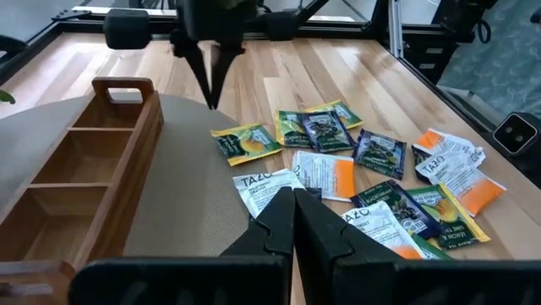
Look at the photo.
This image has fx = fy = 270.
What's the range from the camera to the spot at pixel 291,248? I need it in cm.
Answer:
6.2cm
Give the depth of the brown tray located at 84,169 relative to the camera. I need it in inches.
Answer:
11.6in
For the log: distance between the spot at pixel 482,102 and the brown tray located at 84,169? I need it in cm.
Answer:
265.7cm
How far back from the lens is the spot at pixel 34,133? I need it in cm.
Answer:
34.2cm
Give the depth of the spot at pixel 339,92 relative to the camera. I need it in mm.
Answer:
477mm
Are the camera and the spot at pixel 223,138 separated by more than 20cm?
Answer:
yes
